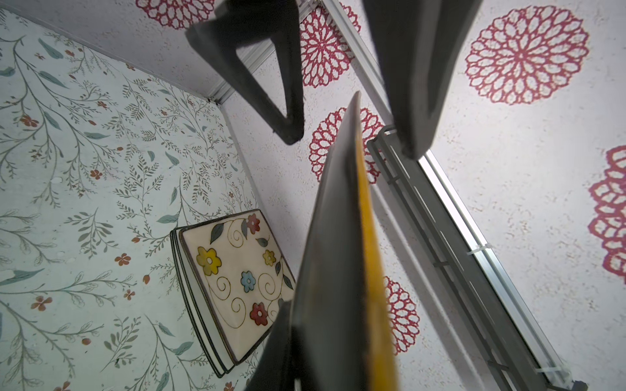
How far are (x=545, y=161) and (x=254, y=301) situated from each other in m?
0.576

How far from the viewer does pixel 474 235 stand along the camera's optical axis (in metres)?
0.409

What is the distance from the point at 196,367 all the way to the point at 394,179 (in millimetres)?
415

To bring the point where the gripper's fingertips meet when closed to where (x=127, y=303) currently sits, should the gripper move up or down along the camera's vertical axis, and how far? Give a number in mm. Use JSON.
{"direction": "down", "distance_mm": 89}

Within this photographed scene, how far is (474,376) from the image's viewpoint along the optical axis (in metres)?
0.433

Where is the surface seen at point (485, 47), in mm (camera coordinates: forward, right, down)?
(433, 347, -265)

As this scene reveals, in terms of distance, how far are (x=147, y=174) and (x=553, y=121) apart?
0.726 meters

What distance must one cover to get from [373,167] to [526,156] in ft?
0.908

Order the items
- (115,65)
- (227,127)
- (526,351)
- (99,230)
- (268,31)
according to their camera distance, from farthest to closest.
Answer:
(227,127)
(115,65)
(526,351)
(99,230)
(268,31)

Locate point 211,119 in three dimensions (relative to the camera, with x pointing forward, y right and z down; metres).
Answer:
(0.623, -0.282, -0.187)

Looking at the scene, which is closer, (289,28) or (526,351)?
(289,28)

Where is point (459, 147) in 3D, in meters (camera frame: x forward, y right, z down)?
(0.448, 0.306, -0.082)

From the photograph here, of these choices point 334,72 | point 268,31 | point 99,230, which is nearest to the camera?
point 268,31

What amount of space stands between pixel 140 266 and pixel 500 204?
24.47 inches

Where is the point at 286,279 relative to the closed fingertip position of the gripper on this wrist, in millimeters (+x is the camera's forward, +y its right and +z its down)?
(403, -54, 140)

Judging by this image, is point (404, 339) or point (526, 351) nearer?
point (526, 351)

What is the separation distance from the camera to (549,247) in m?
0.385

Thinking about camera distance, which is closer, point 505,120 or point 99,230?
point 99,230

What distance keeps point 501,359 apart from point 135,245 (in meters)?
0.562

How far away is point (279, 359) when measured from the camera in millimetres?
63

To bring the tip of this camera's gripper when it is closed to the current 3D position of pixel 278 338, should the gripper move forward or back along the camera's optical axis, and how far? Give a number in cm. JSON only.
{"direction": "back", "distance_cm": 2.3}

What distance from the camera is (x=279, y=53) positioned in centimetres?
14.1

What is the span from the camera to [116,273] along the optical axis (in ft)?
0.952

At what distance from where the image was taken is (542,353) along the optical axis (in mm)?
366

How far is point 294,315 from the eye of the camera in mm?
72

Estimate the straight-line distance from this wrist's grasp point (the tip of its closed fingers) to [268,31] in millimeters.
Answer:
140

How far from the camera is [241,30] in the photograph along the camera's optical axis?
0.114m
